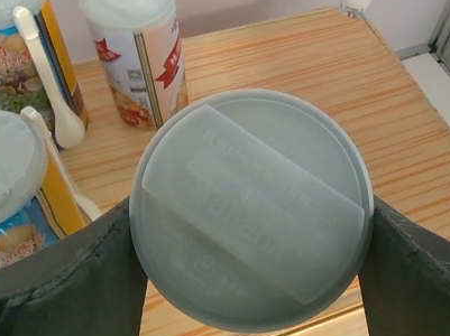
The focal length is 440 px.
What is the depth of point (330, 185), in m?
0.118
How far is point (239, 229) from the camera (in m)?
0.114
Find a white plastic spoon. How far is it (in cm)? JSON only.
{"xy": [69, 123], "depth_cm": 33.7}
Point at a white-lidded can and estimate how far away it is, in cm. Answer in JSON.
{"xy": [128, 6], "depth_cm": 29.9}
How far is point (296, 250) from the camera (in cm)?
11.4
